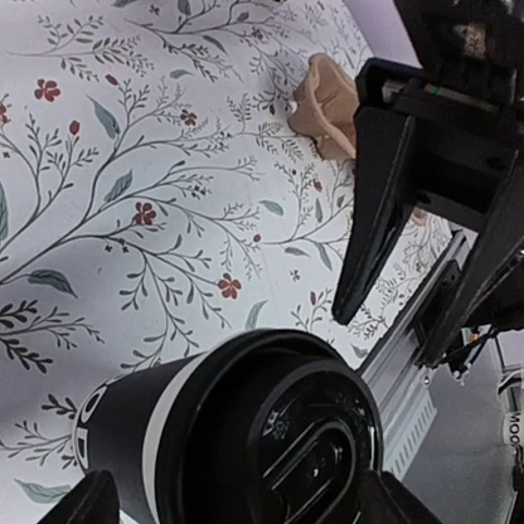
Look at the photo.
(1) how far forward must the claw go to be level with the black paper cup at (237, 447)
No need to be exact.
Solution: around 0.01 m
